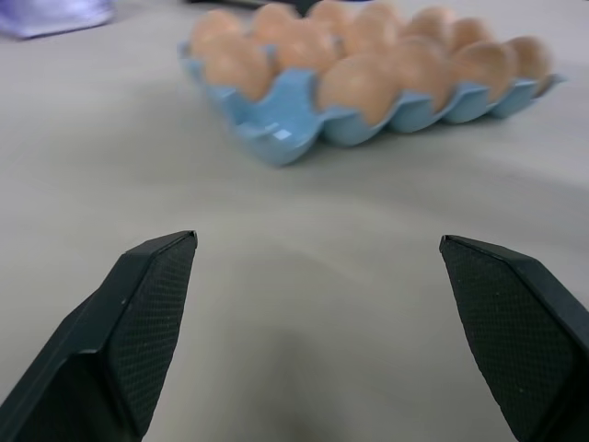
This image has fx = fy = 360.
depth at the spot at pixel <199, 35> ... 23 cm
farther-by the egg carton at <277, 123> vs the spot at pixel <317, 266> ... 6 cm
range the spot at pixel <373, 106> to the spot at pixel <526, 357> ... 15 cm
